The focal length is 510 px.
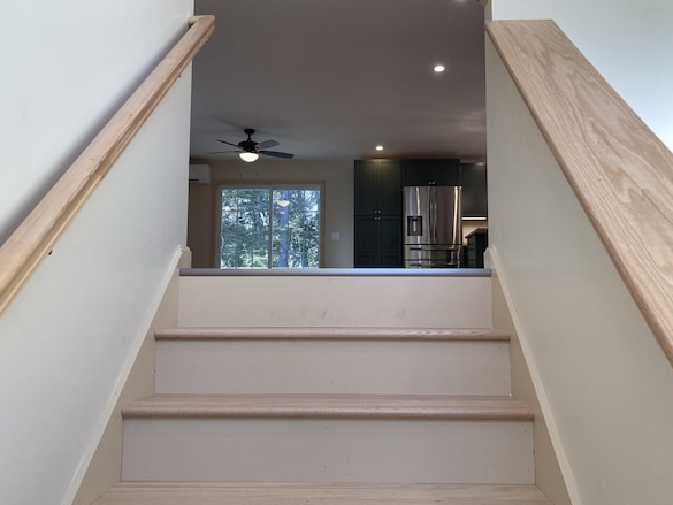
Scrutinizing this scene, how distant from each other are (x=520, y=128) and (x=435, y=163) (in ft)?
19.7

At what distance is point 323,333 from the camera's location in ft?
4.91

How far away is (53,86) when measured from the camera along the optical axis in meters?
1.00

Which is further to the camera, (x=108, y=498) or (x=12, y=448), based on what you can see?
(x=108, y=498)

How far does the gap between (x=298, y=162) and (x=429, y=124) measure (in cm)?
241

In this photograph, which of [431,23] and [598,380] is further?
[431,23]

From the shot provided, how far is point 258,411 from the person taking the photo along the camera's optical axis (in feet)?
4.19

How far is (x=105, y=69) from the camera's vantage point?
1.22m

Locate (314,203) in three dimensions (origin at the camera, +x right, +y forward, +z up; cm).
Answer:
(-34, 785, 76)

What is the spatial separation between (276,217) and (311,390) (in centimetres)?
651

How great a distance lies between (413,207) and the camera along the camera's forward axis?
23.3 feet

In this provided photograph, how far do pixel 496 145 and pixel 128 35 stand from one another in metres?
1.19

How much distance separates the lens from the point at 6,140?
2.84 ft

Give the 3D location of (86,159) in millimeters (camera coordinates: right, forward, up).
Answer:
(-491, 1007, 184)

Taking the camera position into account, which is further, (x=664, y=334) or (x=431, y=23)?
(x=431, y=23)

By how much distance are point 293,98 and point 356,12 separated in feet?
5.97

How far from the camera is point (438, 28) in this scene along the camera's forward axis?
3.86 meters

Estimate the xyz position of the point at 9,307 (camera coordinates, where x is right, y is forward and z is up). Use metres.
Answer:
(-0.54, 0.85, -0.09)

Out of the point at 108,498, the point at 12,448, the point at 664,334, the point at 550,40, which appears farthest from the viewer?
the point at 550,40

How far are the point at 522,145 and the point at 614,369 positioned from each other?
0.76 m

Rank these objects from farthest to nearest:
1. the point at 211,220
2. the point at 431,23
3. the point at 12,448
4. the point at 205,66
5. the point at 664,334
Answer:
the point at 211,220 → the point at 205,66 → the point at 431,23 → the point at 12,448 → the point at 664,334

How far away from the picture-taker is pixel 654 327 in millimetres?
687

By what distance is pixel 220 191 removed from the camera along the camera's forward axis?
7.87m
